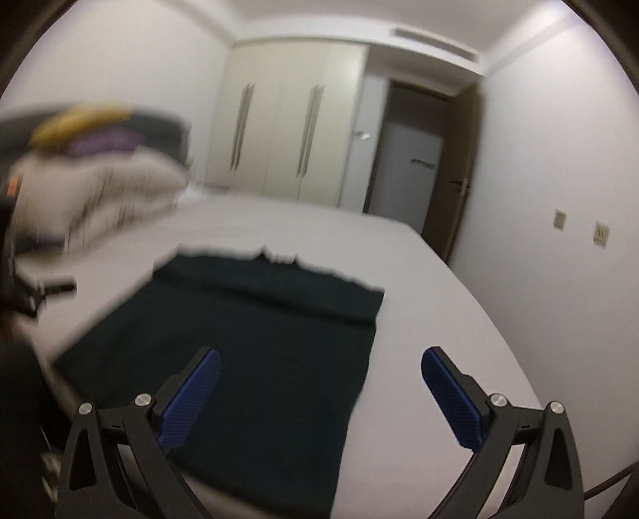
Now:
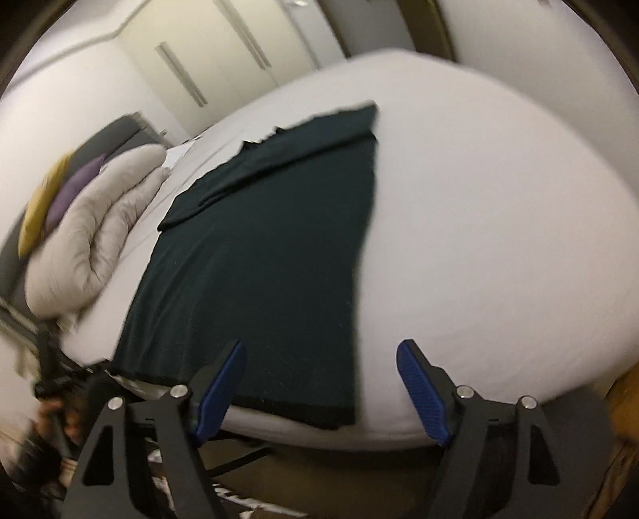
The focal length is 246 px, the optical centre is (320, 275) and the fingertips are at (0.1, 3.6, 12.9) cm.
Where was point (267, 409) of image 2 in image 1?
[250, 502]
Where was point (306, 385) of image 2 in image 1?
[291, 487]
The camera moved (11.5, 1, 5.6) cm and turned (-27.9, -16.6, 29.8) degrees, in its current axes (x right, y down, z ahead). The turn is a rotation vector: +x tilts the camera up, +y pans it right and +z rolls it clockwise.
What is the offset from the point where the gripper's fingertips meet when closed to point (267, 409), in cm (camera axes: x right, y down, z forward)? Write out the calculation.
Same point in image 1: (250, 502)
Lens distortion: too large to triangulate
Depth ≈ 15.7 cm
Right of the camera ≈ -3.9 cm
Down from the camera ≈ 9.8 cm
Offset = (right, down, depth) - fingertips = (-3.9, 9.8, 15.7) - (0.1, 3.6, 12.9) = (-4.0, 6.2, 2.8) cm
Between the fingers? no
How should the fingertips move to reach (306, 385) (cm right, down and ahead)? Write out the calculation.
Same point in image 1: (291, 487)
Lens distortion: too large to triangulate
Depth ≈ 15.6 cm
Right of the camera ≈ -1.0 cm
Down from the camera ≈ 7.5 cm
Offset = (right, down, depth) - fingertips = (-1.0, 7.5, 15.6) - (0.1, 3.6, 12.9) = (-1.1, 3.9, 2.7) cm
Between the fingers? no
